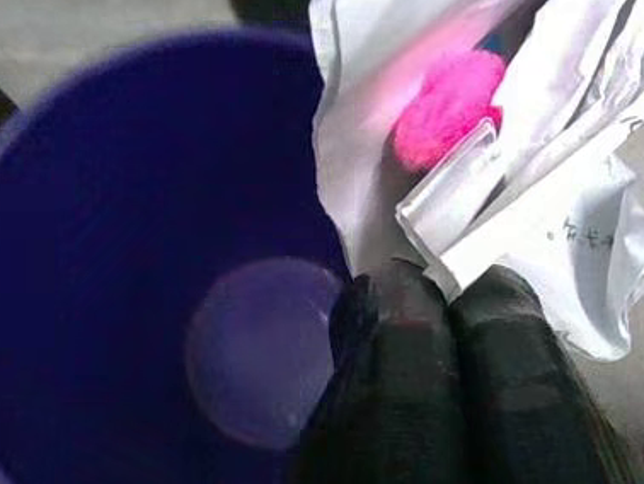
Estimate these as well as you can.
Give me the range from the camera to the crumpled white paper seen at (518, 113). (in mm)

~106 millimetres.

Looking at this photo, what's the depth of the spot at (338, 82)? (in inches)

~4.4 inches.

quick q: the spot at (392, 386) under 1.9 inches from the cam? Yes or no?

No.

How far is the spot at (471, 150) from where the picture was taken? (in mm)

~102 millimetres.

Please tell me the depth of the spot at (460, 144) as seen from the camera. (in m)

~0.103 metres.

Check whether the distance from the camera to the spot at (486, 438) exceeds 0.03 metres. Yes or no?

Yes.

